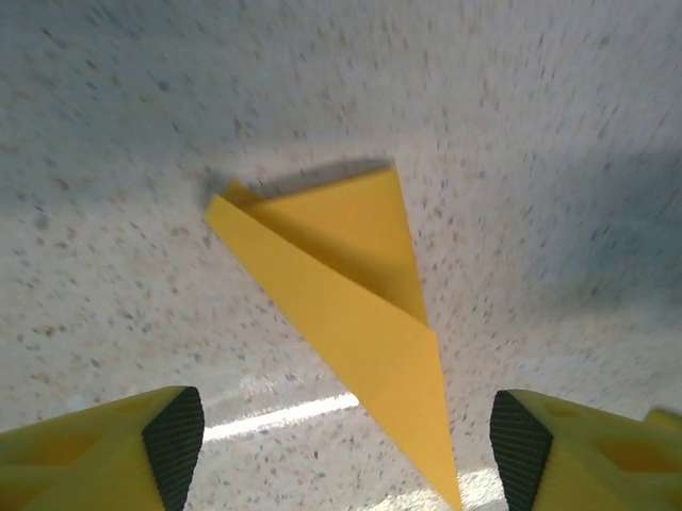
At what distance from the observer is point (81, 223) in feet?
0.473

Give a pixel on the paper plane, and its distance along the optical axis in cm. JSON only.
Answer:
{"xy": [352, 299], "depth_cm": 16.8}

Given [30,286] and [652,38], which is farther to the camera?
[652,38]

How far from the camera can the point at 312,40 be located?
15.8cm

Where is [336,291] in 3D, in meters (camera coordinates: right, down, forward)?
(-0.002, 0.014, 0.166)

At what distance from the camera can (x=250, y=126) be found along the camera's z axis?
15.6cm

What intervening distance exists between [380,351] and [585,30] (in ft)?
0.591

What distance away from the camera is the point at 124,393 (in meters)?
0.159

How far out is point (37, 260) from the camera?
142 mm

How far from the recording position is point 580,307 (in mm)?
227

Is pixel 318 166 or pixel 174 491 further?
pixel 318 166

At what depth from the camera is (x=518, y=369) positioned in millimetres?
221

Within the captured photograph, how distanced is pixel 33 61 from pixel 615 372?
0.316m

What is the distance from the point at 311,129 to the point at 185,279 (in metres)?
0.076

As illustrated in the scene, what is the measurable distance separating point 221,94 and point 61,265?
83 mm

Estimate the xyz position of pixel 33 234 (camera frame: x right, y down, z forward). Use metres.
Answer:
(-0.105, -0.007, 0.140)

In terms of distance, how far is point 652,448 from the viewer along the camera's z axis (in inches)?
2.59

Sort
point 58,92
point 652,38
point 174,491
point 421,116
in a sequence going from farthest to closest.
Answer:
point 652,38 > point 421,116 > point 58,92 > point 174,491
